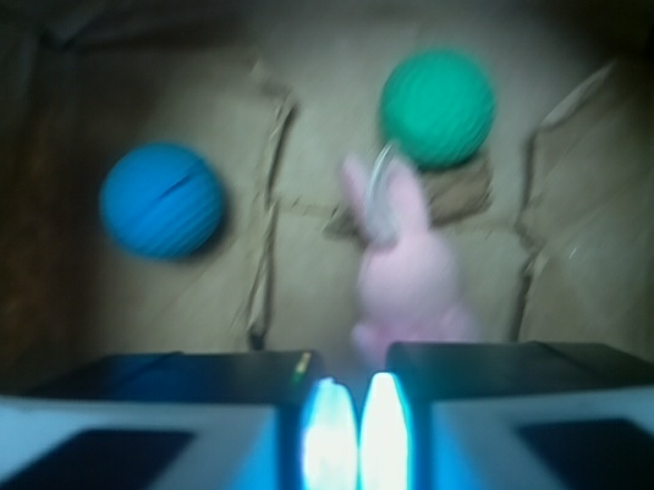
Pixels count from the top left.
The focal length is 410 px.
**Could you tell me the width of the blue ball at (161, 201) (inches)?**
1.6 inches

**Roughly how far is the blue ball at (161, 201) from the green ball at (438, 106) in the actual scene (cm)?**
9.5 centimeters

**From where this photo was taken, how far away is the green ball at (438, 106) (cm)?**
12.7 centimeters

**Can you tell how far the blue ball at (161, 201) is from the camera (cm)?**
13.3 centimeters

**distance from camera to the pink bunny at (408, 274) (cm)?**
13.2 centimeters

